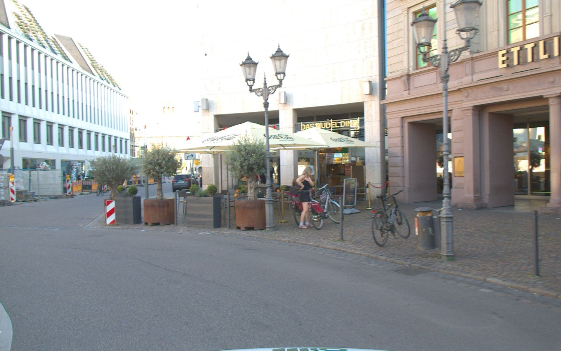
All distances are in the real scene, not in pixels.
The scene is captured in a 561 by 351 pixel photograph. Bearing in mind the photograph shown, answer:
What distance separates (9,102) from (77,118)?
47.2 feet

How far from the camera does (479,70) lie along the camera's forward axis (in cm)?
1588

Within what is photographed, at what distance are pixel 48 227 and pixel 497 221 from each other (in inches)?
525

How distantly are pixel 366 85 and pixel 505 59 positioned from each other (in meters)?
6.44

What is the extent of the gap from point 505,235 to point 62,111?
49.0 m

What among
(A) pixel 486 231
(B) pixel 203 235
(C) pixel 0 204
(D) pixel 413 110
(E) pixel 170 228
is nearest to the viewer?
(A) pixel 486 231

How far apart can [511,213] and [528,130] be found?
711cm

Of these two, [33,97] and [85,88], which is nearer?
[33,97]

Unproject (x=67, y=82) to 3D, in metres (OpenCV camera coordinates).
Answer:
(-23.45, -9.29, 50.92)

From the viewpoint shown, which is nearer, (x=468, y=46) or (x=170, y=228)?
(x=468, y=46)

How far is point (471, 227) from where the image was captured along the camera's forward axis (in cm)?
1164

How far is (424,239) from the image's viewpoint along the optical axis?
8.69 meters

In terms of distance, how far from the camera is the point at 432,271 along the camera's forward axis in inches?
303

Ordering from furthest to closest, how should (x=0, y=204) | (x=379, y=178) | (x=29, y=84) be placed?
(x=29, y=84) → (x=0, y=204) → (x=379, y=178)

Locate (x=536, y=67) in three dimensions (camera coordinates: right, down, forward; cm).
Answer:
(746, -298, 1404)

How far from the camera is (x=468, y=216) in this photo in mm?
13681

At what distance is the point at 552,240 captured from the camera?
9384 mm

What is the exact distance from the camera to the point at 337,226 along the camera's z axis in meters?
12.5

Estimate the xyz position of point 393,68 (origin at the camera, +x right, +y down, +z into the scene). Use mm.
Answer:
(4428, -4062, 19319)

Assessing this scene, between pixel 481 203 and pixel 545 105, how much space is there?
3.54 metres

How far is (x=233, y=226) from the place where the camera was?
43.4 feet

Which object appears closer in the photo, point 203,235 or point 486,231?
point 486,231

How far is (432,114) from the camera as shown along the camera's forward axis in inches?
699
